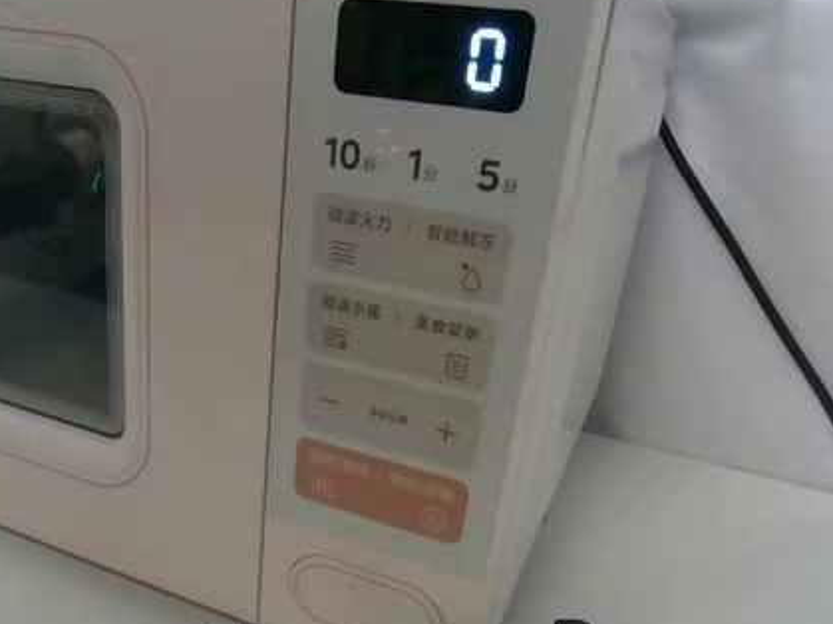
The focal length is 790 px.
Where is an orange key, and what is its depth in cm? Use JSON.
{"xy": [380, 487], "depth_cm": 25.0}
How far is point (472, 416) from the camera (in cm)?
22.9
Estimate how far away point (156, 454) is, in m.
0.285
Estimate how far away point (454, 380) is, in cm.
22.8
